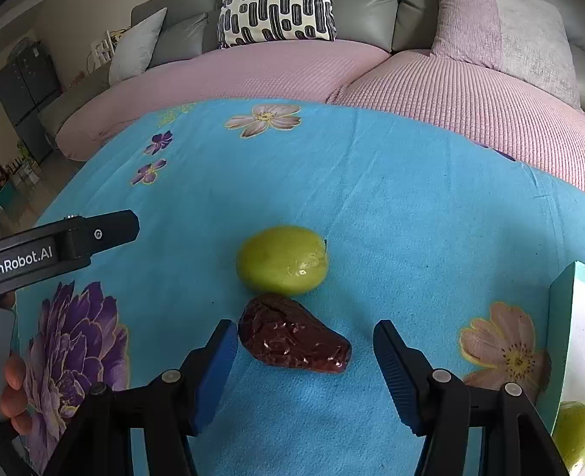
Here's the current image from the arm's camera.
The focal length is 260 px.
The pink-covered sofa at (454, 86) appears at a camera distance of 11.7 inches.
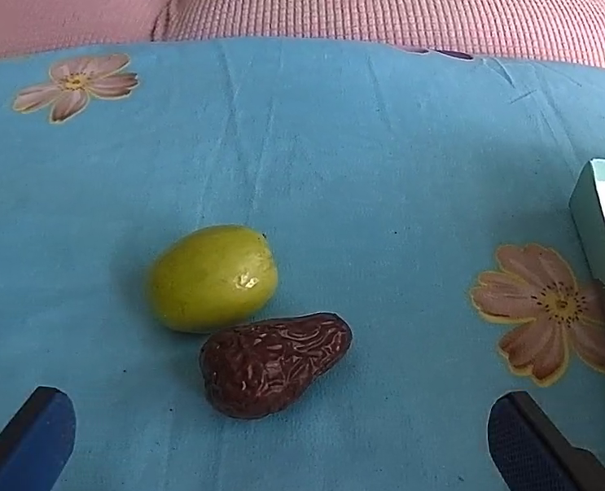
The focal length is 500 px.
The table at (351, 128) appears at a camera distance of 10.5 inches.
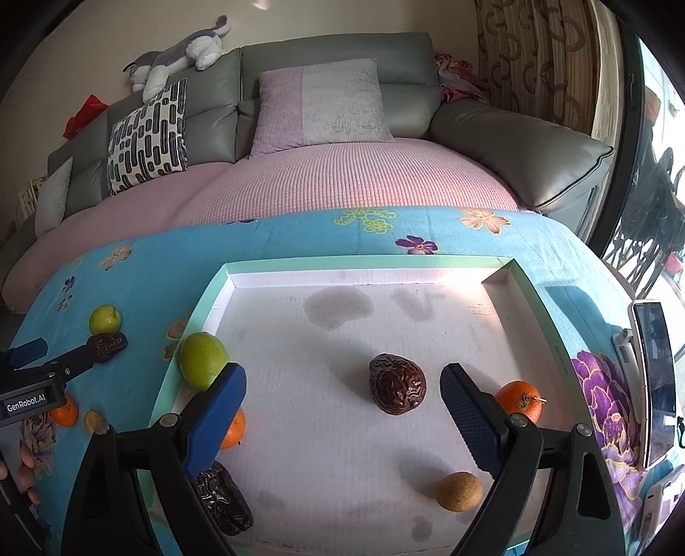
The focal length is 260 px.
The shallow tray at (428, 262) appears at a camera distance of 9.0 inches.
